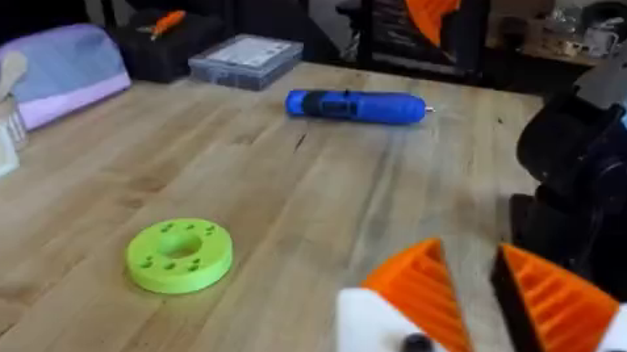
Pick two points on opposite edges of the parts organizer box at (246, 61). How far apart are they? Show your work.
Actual size ≈ 16.0 cm
Endpoints: (199, 54), (291, 69)
Size in the image = √((291 − 199)² + (69 − 54)²) = 93 px
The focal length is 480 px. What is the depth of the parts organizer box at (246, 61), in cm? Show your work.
Distance = focal length × actual size ÷ size in the image = 480 × 16.0 ÷ 93 = 82.6 cm
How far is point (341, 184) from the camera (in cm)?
56.6
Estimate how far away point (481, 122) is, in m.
0.751
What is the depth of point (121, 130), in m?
0.637
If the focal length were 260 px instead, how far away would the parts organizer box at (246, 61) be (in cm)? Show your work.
Distance = focal length × actual size ÷ size in the image = 260 × 16.0 ÷ 93 = 44.7 cm
